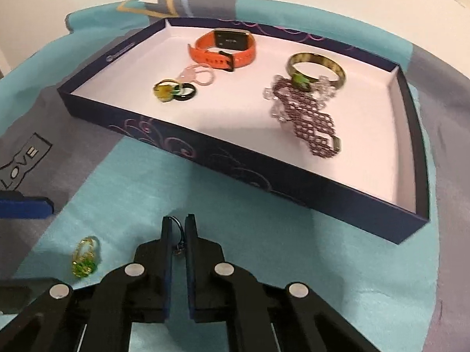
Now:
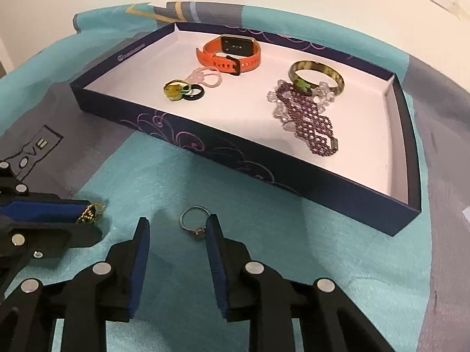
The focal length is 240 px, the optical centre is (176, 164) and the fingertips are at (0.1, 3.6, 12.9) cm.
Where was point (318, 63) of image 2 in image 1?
[317, 55]
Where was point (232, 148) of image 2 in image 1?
[224, 154]
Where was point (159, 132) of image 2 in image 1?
[148, 137]
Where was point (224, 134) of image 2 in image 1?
[212, 141]
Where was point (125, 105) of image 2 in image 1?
[111, 110]
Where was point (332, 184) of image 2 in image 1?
[331, 191]
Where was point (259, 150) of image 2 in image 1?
[253, 156]
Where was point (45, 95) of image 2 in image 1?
[36, 101]
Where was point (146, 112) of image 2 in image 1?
[133, 117]
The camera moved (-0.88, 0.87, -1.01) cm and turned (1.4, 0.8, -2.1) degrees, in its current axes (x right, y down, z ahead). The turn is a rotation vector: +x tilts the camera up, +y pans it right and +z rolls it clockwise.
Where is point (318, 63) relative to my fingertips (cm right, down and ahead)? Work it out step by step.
Same point in image 1: (317, 55)
Lens distortion: too large to triangulate
Depth ≈ 21.8 cm
Right of the camera ≈ 15.9 cm
Down from the camera ≈ -11.4 cm
From the fingertips = (right, down, depth) - fingertips = (15.9, -11.4, 21.8) - (0.1, 3.6, 12.9) = (15.8, -15.0, 8.9) cm
Between the fingers? no
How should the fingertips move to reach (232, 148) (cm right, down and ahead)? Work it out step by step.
Same point in image 1: (224, 154)
Lens distortion: small
With the camera's turn undone = (224, 154) rotated by (-1.4, -0.8, 2.1) degrees = (221, 162)
Shift in y = 162 - 148 = 14 px
Pixels from centre = 162 - 164 = -2 px
Depth = (focal length · move down - pixels from centre · move ahead) / shift = (240 · 0.87 - (-2) · (-1.01)) / 14 = (208.8 - 2.02) / 14 = 206.78 / 14 = 14.8 cm
Right of the camera = (x - centre x) · depth / focal length = (232 - 176) · 14.8 / 240 = 3.5 cm
Down from the camera = (y - centre y) · depth / focal length = (148 - 164) · 14.8 / 240 = -1.0 cm
From the fingertips = (right, down, depth) - fingertips = (3.5, -1.0, 14.8) - (0.1, 3.6, 12.9) = (3.4, -4.6, 1.9) cm
Between the fingers? no
